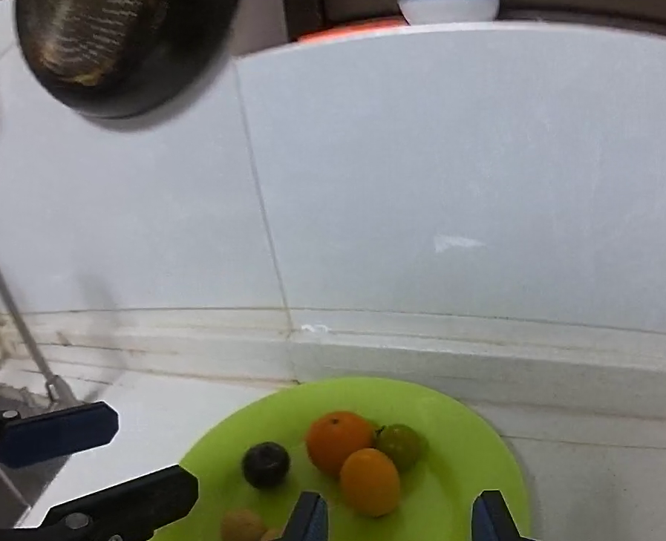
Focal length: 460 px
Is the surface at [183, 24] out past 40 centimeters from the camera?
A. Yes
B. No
B
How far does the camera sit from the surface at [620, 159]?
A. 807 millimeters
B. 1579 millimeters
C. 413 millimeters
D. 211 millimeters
D
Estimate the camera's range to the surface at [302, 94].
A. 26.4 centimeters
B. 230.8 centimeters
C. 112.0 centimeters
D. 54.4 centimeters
A
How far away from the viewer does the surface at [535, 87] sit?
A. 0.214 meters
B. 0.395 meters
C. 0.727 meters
A
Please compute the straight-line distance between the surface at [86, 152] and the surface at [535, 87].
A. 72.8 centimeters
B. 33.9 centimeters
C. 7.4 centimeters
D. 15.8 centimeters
B
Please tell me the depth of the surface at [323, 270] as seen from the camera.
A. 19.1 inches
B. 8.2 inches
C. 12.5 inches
C
